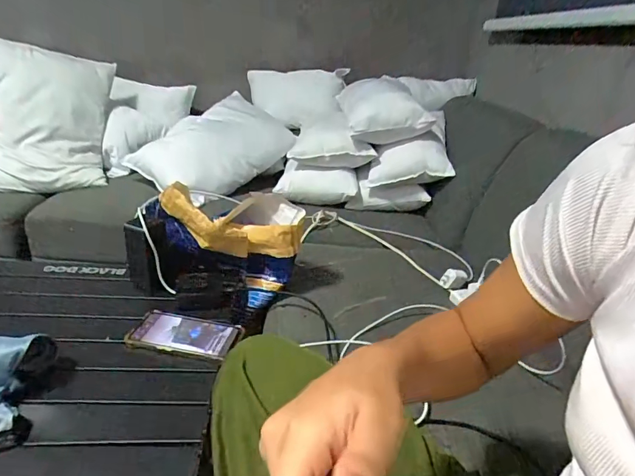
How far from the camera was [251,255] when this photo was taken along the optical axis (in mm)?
802

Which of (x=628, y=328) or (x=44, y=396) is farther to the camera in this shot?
(x=44, y=396)

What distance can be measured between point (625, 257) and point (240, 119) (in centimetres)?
132.1

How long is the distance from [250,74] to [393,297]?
3.274ft

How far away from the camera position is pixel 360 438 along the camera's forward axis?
0.584ft

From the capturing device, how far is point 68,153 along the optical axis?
1.266 meters

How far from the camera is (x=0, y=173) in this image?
1.183 metres

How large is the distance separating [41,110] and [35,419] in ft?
3.447

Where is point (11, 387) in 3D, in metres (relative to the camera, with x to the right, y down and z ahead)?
(-0.373, 0.182, 0.498)

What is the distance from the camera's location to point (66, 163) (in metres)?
1.253

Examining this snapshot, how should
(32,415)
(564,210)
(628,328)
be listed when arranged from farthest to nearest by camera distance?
(32,415) → (564,210) → (628,328)

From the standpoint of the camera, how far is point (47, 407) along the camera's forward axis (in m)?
0.505

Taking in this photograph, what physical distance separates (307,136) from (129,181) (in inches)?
22.94

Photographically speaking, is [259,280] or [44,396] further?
[259,280]

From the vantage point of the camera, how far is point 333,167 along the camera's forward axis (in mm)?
1275

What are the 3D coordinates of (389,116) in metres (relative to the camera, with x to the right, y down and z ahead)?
(0.203, -0.344, 1.154)

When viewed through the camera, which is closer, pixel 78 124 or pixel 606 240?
pixel 606 240

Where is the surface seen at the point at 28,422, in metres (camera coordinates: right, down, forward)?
(-0.346, 0.222, 0.488)

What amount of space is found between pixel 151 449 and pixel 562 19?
1.159 meters

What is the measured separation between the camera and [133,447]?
470mm

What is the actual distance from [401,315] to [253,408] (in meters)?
0.438

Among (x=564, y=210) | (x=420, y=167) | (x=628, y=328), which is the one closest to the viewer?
(x=628, y=328)

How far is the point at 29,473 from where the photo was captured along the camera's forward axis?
0.435 metres
